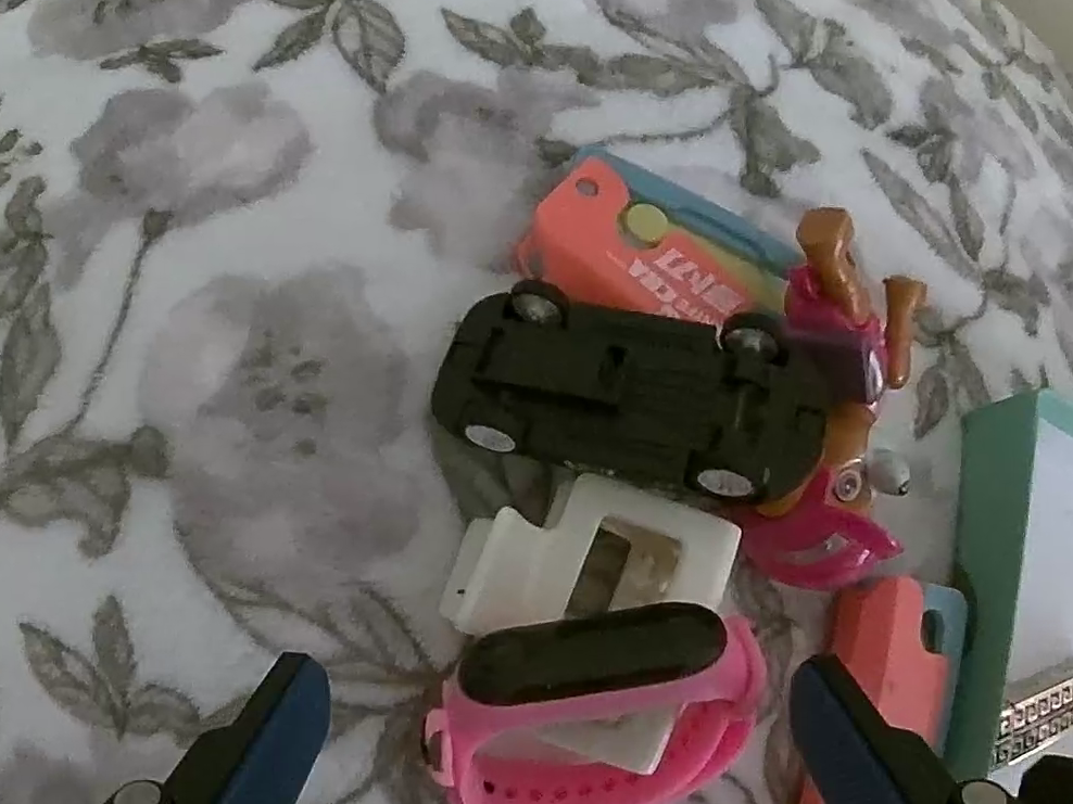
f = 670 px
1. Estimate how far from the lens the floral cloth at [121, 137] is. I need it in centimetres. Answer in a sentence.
In camera coordinates, the floral cloth at [121, 137] has a depth of 12.8 cm.
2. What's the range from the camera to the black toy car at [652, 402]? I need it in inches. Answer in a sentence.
The camera sees the black toy car at [652, 402] at a depth of 4.7 in.
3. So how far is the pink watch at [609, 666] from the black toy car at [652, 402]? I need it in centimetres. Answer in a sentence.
In the real scene, the pink watch at [609, 666] and the black toy car at [652, 402] are separated by 4.8 cm, point to point.
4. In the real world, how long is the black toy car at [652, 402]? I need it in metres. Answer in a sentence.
Tip to tip, the black toy car at [652, 402] measures about 0.072 m.
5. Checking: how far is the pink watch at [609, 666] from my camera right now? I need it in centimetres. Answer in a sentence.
The distance between the lens and the pink watch at [609, 666] is 10.2 cm.
